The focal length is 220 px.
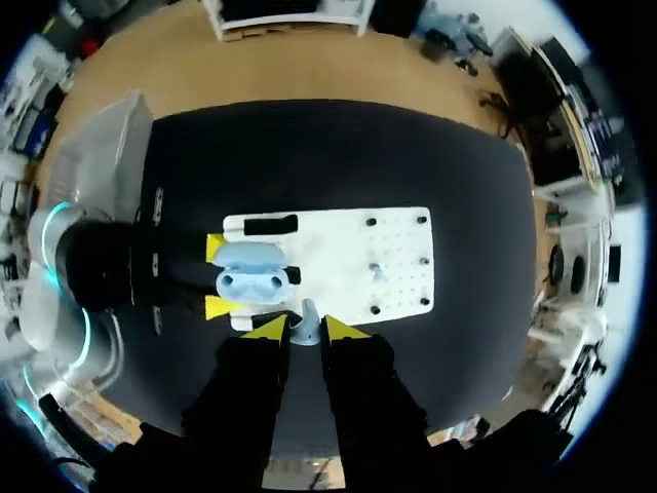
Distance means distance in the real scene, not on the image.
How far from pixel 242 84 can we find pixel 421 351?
153.0 centimetres

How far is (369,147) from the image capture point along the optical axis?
0.300 m

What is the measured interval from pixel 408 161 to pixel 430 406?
17.84 inches

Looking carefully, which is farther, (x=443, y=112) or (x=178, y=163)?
(x=443, y=112)

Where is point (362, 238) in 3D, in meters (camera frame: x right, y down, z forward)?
(0.064, -0.002, 0.286)

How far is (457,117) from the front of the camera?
1102 millimetres

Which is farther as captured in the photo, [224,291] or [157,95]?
[157,95]

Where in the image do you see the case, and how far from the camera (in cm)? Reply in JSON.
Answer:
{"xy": [249, 286], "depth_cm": 13.9}

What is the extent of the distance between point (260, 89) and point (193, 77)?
594mm

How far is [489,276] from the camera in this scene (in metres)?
0.300

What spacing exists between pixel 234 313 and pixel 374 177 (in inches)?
10.85

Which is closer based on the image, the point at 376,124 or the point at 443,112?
the point at 376,124

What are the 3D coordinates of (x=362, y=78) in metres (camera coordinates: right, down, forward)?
(0.312, -1.046, 1.099)

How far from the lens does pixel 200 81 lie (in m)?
1.048

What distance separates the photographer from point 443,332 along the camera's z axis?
0.291 m

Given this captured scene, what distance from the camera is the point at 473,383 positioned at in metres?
0.288

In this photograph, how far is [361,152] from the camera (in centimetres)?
29.9

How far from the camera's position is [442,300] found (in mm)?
293

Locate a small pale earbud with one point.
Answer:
[306, 336]
